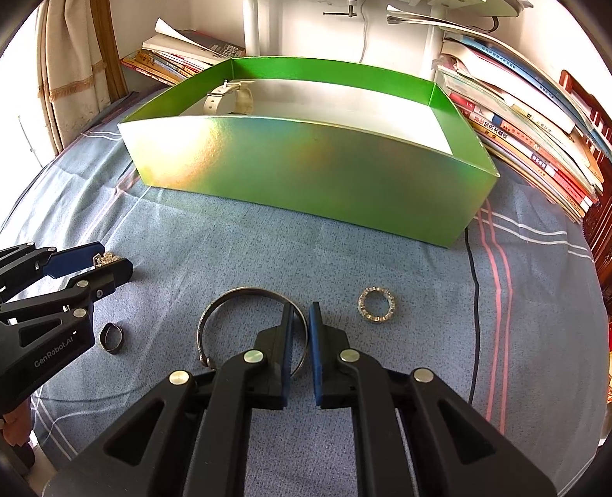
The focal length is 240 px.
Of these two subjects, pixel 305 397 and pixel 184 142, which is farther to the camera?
pixel 184 142

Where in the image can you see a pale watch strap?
[230, 98]

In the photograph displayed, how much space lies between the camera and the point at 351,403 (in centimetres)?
6.5

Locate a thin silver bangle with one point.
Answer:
[242, 298]

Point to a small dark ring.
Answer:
(111, 338)

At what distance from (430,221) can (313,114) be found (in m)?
0.212

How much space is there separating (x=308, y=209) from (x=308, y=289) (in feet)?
0.192

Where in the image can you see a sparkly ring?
[376,305]

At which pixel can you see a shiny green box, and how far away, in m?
[304,171], 0.139 m

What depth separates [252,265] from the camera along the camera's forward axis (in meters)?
0.149

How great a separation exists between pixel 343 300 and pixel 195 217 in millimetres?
123

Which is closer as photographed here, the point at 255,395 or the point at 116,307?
the point at 255,395

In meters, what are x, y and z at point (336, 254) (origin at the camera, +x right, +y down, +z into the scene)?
(0.020, 0.004, 0.154)

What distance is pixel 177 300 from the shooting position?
13.2 centimetres

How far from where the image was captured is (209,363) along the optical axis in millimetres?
111

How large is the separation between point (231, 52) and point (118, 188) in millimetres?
392

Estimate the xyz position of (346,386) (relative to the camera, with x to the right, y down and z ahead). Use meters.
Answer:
(0.013, 0.045, 0.067)

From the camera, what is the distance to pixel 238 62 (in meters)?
0.245

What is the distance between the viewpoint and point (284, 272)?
14.6cm

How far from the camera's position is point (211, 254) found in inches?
5.98

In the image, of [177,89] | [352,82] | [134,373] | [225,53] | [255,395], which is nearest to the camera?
[255,395]

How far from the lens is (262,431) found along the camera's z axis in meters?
0.093
